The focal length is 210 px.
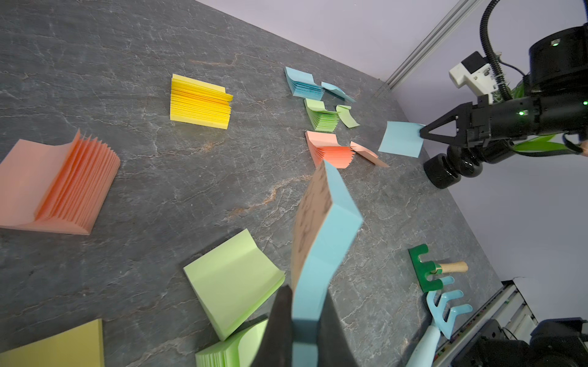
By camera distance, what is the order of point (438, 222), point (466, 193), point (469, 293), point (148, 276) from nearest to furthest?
point (148, 276) < point (469, 293) < point (438, 222) < point (466, 193)

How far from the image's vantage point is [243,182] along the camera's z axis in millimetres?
293

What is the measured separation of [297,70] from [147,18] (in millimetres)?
289

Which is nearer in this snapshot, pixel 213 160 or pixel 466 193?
pixel 213 160

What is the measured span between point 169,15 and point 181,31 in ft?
0.127

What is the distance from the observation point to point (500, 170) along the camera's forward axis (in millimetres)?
563

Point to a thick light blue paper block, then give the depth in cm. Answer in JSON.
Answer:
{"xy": [321, 229], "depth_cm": 6.5}

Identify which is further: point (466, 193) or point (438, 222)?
point (466, 193)

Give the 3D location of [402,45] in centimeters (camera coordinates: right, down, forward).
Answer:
(36.3, -43.6, 70.6)

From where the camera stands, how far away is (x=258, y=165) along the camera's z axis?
1.048 feet

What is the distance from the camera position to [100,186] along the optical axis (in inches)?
7.71

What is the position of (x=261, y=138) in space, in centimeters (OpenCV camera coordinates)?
(-5.9, -6.8, 34.9)

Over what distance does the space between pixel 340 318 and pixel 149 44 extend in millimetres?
474

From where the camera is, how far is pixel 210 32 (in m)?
0.413

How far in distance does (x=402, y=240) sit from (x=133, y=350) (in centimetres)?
41.7

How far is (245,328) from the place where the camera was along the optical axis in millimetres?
217

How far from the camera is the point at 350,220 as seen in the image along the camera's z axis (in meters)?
0.064

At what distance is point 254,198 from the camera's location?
0.951ft
